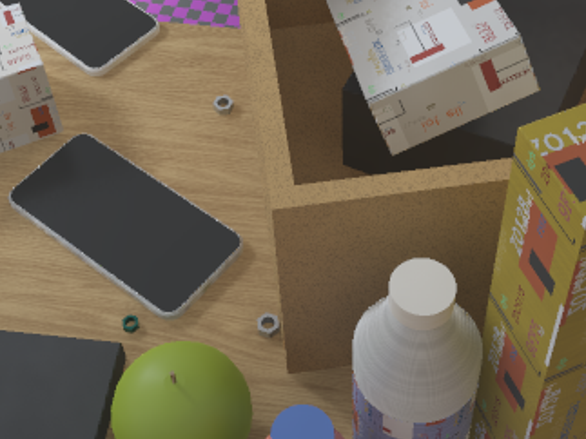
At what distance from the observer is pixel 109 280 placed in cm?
73.2

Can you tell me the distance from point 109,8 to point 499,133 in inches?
13.53

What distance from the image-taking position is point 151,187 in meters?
0.766

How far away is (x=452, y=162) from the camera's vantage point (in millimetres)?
718

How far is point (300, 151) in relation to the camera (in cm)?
78.5

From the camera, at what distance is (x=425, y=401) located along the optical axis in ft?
1.762

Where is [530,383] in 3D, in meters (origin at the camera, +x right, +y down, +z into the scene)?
(0.108, 0.074, 0.525)

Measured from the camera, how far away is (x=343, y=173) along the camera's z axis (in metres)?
0.772

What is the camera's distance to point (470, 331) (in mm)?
545

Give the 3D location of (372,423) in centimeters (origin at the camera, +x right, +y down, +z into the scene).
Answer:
(4.0, 10.1, 57.5)

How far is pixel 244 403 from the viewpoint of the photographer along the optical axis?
0.625 meters

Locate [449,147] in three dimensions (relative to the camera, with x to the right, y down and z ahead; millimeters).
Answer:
(98, -45, 708)

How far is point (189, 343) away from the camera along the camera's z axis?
25.04 inches
